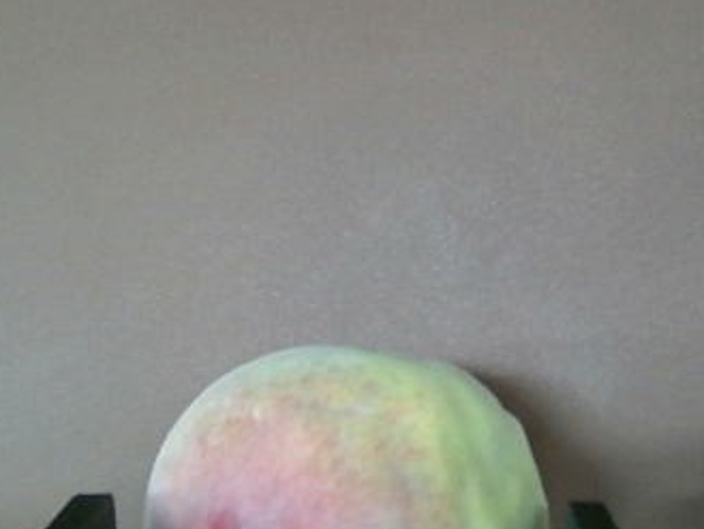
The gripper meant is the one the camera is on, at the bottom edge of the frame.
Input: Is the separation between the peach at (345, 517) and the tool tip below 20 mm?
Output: No.
